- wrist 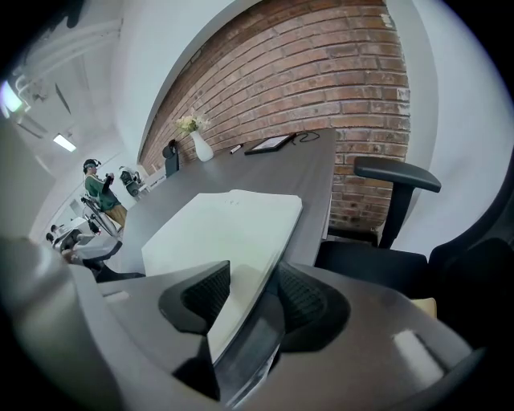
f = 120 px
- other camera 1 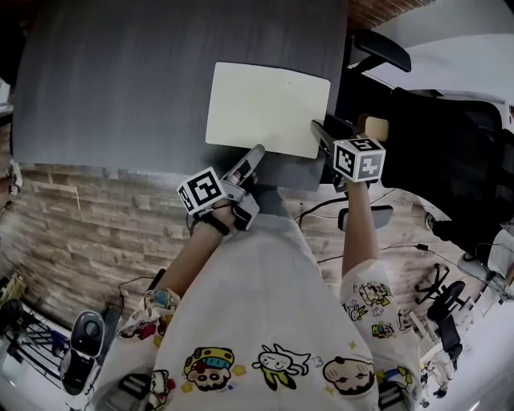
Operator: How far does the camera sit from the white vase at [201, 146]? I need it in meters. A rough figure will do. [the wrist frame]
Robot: 0.69 metres
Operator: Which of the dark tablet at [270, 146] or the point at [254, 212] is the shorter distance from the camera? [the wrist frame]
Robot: the point at [254, 212]
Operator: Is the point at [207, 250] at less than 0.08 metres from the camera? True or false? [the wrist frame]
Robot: false
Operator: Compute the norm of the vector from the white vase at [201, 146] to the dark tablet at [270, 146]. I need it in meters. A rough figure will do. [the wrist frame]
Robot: 0.50 metres
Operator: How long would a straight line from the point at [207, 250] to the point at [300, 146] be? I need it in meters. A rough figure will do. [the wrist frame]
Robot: 0.40 metres
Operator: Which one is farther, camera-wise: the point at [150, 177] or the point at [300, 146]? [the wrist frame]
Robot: the point at [150, 177]
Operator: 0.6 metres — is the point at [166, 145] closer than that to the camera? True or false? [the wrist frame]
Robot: false
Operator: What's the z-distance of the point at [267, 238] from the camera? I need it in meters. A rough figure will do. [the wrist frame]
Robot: 0.12 metres
